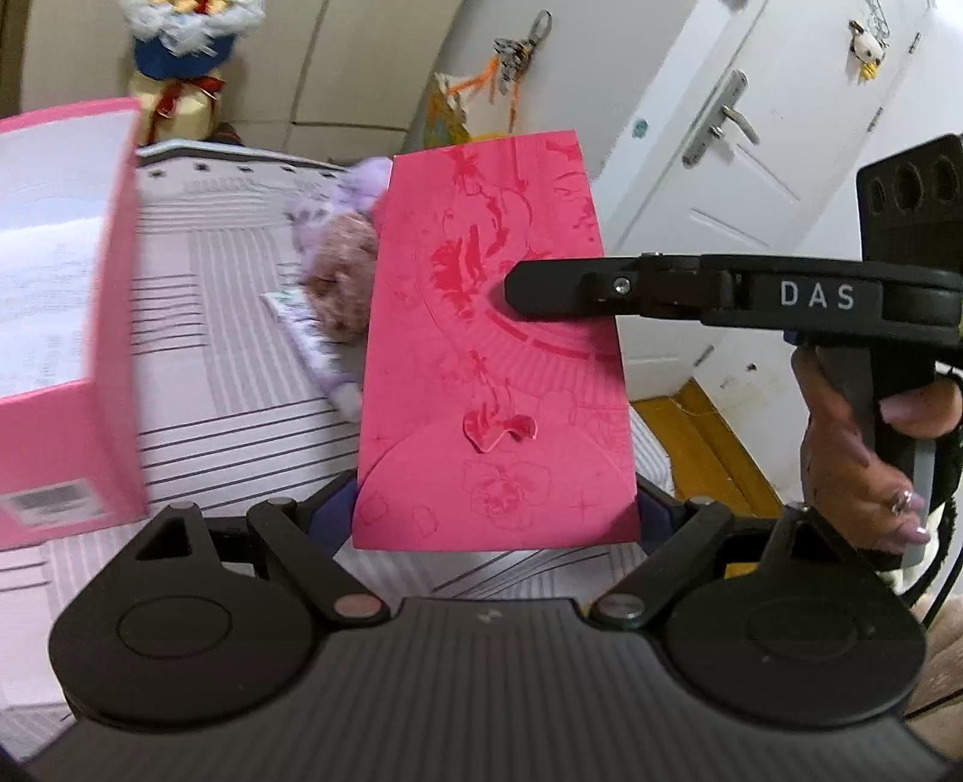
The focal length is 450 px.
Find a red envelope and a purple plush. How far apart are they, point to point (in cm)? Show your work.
Red envelope: at (493, 361), depth ≈ 13.7 cm
Purple plush: at (355, 187), depth ≈ 33.3 cm
Offset across the image ≈ 18.2 cm
Depth offset = 33.3 - 13.7 = 19.6 cm
Straight-line distance = sqrt(offset across the image^2 + depth offset^2) = sqrt(18.2^2 + 19.6^2) = 26.7 cm
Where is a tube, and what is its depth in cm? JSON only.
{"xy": [313, 349], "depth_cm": 28.2}
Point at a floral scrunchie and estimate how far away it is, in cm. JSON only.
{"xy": [340, 283], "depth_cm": 28.8}
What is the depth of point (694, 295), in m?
0.100
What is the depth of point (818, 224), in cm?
112.1
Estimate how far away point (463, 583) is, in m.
0.224
